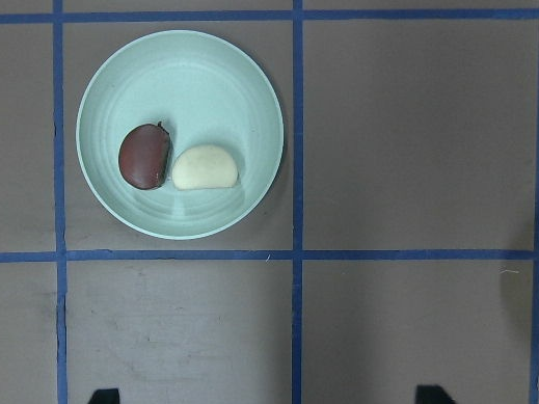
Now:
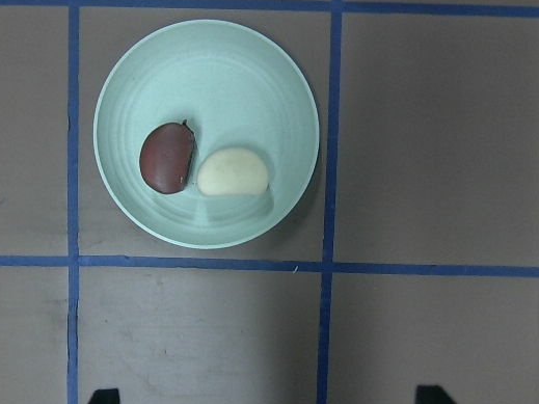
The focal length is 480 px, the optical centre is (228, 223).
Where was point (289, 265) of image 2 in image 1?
[262, 254]
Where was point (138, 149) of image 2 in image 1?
[118, 149]
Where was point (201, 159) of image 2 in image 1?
[176, 157]
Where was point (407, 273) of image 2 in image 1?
[373, 259]
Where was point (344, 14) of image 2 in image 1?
[304, 21]
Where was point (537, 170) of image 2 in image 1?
[490, 159]
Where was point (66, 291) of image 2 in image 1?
[55, 284]
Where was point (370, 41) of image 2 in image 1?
[329, 44]
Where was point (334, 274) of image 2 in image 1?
[305, 261]
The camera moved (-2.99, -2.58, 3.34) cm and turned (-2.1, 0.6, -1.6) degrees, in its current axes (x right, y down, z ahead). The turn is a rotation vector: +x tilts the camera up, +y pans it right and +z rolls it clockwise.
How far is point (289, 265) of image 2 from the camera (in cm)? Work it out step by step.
Same point in image 1: (262, 254)
Lens distortion: small
With the camera's turn undone = (262, 254) rotated by (2.1, -0.6, 1.6) degrees = (256, 237)
Shift in x = 256 - 289 = -33 px
Pixels from centre = 256 - 228 = 28 px
Depth = (focal length × move right - pixels from centre × move ahead) / shift = (480 × (-2.99) - 28 × 3.34) / (-33) = (-1435.2 - 93.52) / (-33) = -1528.72 / (-33) = 46.3 cm
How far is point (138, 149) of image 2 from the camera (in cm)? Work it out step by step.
Same point in image 1: (118, 149)
Lens distortion: small
With the camera's turn undone = (118, 149) rotated by (2.1, -0.6, 1.6) degrees = (114, 128)
Shift in x = 114 - 138 = -24 px
Pixels from centre = 114 - 228 = -114 px
Depth = (focal length × move right - pixels from centre × move ahead) / shift = (480 × (-2.99) - (-114) × 3.34) / (-24) = (-1435.2 - (-380.76)) / (-24) = -1054.44 / (-24) = 43.9 cm
